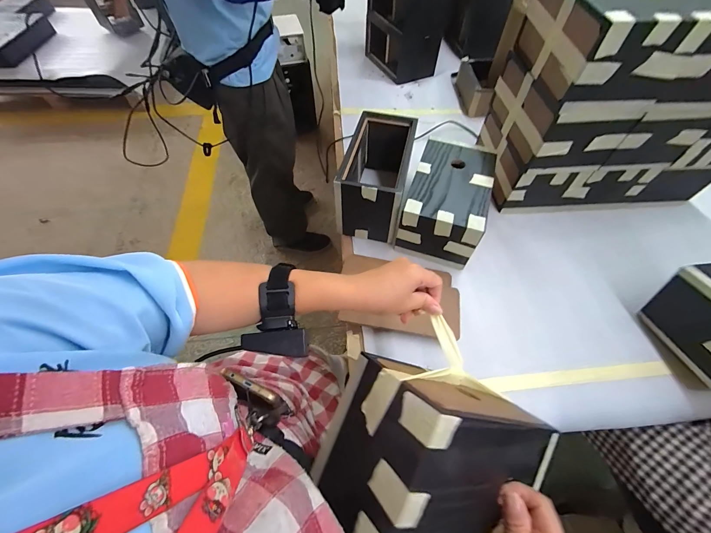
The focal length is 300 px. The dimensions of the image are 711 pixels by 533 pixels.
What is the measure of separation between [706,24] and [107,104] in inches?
111.31

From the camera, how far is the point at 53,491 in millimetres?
132

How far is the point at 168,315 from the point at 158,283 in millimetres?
29

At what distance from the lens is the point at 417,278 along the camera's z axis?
33.9 cm

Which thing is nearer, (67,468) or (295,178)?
(67,468)

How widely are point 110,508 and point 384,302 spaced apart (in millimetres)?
246

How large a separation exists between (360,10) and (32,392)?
1.318 meters

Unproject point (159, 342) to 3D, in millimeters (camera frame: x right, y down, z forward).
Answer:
(-166, 64, 252)

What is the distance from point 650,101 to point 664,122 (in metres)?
0.065

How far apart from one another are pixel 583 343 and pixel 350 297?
0.448m

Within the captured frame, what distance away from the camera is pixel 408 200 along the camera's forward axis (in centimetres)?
49.0

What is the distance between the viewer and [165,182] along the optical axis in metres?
1.694

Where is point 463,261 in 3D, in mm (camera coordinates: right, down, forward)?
(193, -9, 534)

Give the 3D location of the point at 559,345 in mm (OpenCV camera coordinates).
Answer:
(355, 137, 521)

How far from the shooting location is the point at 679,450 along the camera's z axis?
42.8 cm

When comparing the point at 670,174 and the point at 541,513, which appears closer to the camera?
the point at 541,513

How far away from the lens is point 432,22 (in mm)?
820

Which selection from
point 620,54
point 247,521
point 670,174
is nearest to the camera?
point 247,521

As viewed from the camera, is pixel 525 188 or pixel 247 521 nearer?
pixel 247 521

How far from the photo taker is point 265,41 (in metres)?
0.775

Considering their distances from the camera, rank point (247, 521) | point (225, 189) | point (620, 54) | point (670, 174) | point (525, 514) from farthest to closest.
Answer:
point (225, 189) → point (670, 174) → point (620, 54) → point (525, 514) → point (247, 521)

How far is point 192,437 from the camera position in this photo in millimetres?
192

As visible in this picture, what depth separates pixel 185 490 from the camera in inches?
7.08
